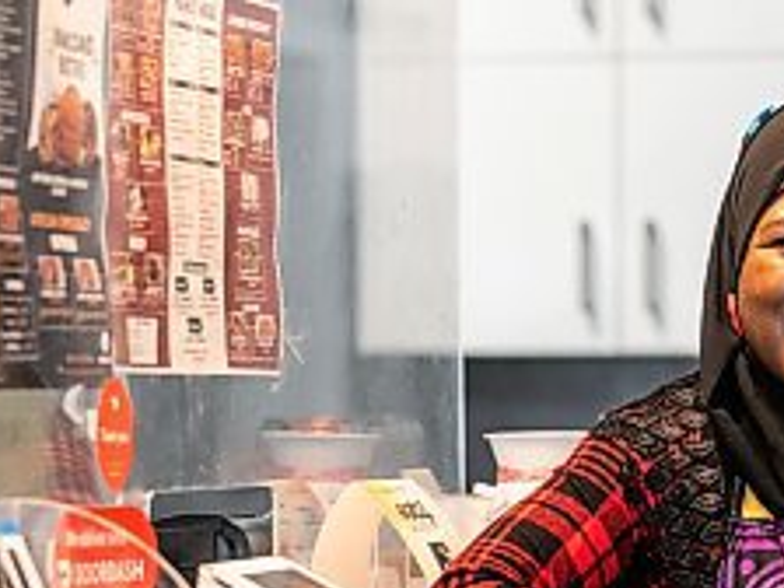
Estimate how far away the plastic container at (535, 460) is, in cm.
269.1
